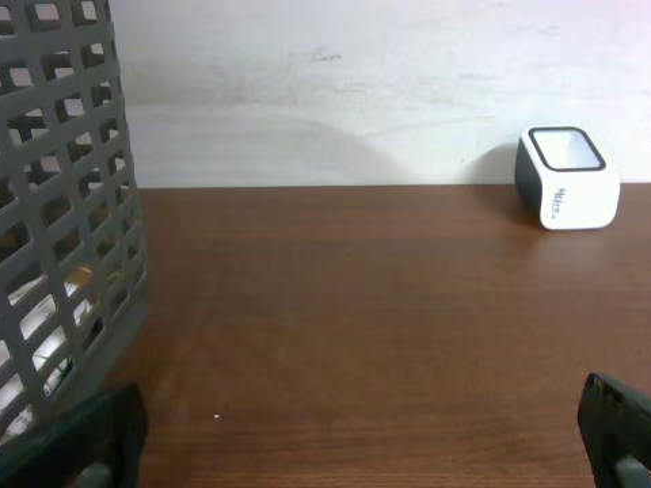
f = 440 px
Please tell me the depth of point (483, 71) as seen from the camera. Tell me briefly. -> Somewhere near 54 cm.
Out of point (275, 99) and point (379, 433), which one is the farther away? Tell me briefly. -> Probably point (275, 99).
How far is point (308, 265) away from point (275, 99)? Tell me briefly. -> My estimate is 25 cm.
Of the two, point (343, 172) and point (574, 321), which is closest to the camera? Tell me briefly. -> Point (574, 321).
